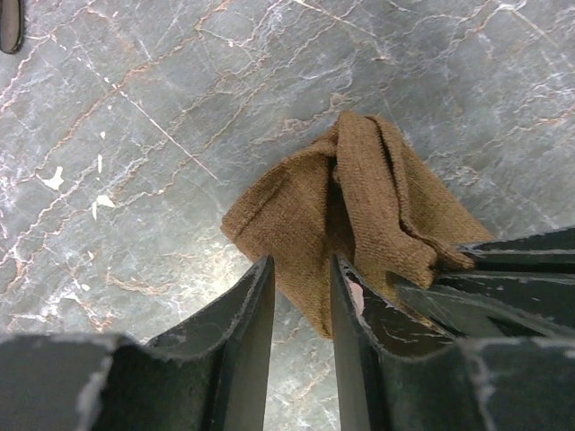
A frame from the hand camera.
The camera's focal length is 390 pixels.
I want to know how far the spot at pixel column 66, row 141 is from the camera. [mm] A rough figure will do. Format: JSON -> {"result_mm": 182}
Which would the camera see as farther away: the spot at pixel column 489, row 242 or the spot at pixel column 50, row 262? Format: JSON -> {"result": "spot at pixel column 50, row 262"}
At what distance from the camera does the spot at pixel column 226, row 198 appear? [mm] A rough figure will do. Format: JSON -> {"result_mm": 180}
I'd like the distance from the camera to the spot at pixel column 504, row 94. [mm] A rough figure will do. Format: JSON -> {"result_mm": 170}
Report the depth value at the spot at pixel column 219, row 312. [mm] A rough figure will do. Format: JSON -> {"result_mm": 92}
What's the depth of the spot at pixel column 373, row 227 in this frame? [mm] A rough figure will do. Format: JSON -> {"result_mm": 115}
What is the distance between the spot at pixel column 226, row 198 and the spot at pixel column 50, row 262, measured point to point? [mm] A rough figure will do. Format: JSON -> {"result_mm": 89}
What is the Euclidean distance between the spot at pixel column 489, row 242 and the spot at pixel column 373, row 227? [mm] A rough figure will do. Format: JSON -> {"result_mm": 32}
